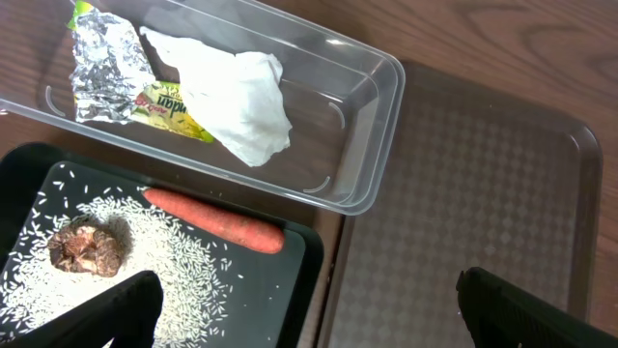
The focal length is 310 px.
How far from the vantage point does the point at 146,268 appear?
287mm

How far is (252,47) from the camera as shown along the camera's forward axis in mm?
292

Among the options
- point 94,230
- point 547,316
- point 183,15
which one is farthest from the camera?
point 183,15

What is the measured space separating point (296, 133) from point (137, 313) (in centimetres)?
26.2

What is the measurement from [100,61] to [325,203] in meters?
0.240

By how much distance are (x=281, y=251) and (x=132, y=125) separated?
186 millimetres

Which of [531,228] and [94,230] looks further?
[531,228]

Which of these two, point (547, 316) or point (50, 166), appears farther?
point (50, 166)

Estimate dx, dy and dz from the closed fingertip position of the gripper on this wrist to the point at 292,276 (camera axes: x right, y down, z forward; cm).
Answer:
(-1.8, 6.8, 21.6)

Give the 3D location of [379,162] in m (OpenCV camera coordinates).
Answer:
(0.052, -0.009, 0.240)

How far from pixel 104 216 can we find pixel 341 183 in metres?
0.222

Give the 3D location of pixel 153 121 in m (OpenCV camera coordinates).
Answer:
(-0.144, -0.048, 0.284)

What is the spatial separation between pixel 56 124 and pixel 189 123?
0.104 m

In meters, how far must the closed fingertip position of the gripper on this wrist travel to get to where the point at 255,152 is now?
0.218

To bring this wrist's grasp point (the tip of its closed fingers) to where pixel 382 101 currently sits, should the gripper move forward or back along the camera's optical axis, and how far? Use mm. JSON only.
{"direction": "forward", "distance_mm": 169}

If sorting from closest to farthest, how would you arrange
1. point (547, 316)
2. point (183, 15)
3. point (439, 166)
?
1. point (547, 316)
2. point (183, 15)
3. point (439, 166)

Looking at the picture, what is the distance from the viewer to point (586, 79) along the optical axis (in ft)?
1.336

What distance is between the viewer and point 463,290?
9.5cm

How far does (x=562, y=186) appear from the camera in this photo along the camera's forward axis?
0.379m

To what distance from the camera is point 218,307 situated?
295 mm

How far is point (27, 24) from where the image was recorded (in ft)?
0.974

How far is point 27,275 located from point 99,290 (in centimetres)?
6.0

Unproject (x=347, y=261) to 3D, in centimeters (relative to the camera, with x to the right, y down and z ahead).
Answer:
(3.6, 8.9, 32.1)

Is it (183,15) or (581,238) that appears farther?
(581,238)

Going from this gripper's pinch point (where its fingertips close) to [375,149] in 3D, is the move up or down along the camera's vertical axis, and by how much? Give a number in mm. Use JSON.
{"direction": "up", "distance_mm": 54}

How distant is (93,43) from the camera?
0.906 feet

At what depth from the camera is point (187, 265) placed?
29.4 cm
